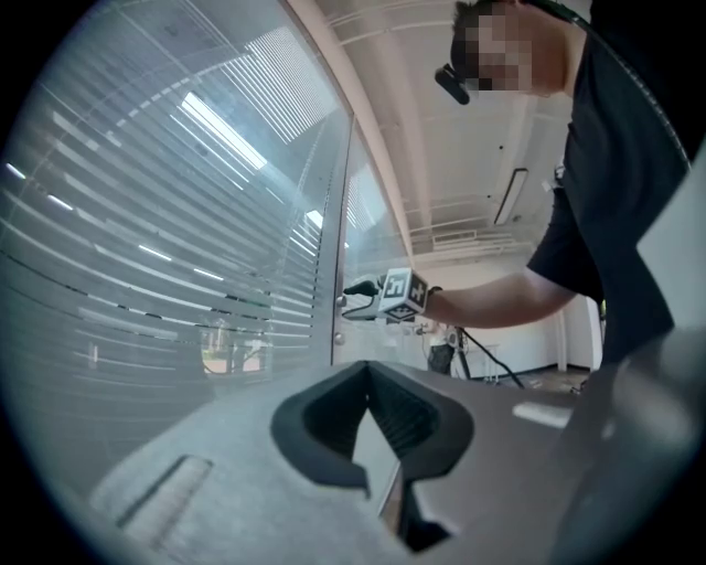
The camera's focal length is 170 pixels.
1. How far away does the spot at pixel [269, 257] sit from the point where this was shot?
Looks like 0.274 m.
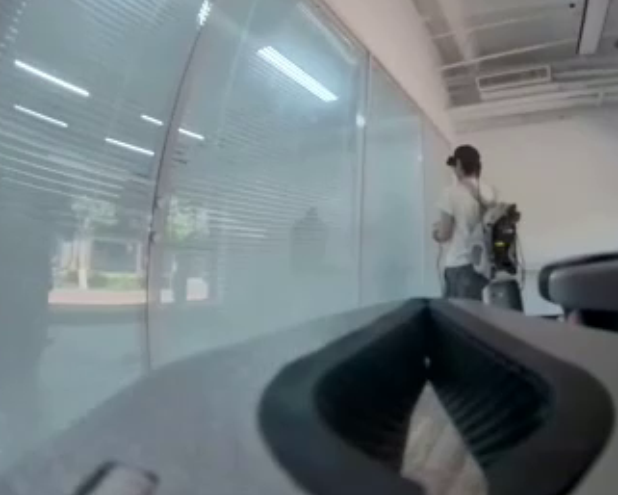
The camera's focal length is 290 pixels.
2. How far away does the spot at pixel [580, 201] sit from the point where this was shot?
Looks like 2.197 m.
